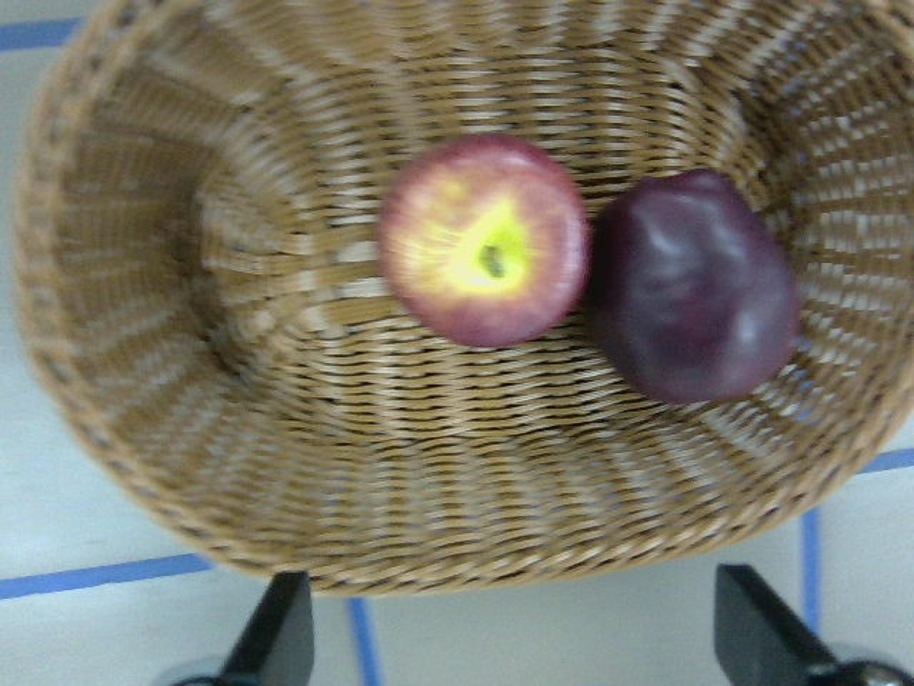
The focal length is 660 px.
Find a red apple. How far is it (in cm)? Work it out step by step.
Location: (483, 232)
Opposite edges: (463, 138), (504, 345)
Size in the image = sqrt((504 - 463)**2 + (345 - 138)**2) = 211 px
Physical size ~ 7.2 cm
Distance from the camera = focal length * physical size / size in the image = 660 * 7.2 / 211 = 22.5 cm
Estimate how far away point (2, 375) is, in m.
0.288
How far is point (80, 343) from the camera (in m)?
0.231
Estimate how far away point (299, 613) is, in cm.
13.6
